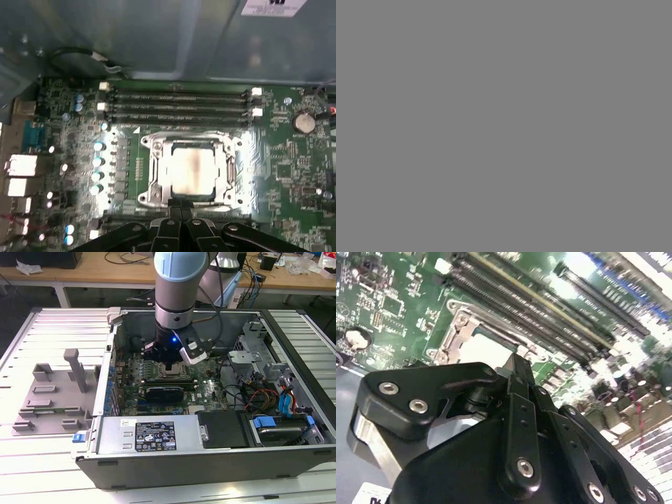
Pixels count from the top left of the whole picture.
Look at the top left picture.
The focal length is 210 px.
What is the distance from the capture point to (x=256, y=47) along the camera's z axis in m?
0.154

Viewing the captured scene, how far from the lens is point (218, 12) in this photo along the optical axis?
118 millimetres

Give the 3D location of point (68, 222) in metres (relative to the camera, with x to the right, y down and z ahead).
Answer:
(-0.096, 0.090, 0.199)

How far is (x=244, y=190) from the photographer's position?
0.673ft

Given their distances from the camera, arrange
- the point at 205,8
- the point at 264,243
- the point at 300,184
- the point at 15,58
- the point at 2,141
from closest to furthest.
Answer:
the point at 264,243 → the point at 205,8 → the point at 15,58 → the point at 2,141 → the point at 300,184

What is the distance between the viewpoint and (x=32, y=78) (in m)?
0.167

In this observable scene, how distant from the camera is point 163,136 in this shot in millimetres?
209

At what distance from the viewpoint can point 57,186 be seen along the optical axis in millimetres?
204

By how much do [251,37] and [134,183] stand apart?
0.525ft

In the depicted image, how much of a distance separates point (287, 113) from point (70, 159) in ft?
0.748

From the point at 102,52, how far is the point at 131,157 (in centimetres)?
10.1

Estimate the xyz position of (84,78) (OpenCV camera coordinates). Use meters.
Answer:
(-0.088, -0.053, 0.220)

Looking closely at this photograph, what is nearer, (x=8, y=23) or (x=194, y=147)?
(x=8, y=23)

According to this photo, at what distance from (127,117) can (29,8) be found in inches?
4.55

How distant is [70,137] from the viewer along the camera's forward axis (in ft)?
0.690

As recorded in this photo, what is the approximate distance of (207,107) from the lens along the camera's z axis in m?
0.215

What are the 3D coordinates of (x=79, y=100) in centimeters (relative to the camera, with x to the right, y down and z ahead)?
(-8.8, -2.8, 20.8)

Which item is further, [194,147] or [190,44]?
[194,147]

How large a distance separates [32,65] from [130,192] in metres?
0.140

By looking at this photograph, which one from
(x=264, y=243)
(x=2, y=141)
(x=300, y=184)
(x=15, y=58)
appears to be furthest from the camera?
(x=300, y=184)

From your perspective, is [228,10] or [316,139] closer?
[228,10]

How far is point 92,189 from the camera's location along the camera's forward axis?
19.6 centimetres

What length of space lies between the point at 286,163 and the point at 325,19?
0.137m
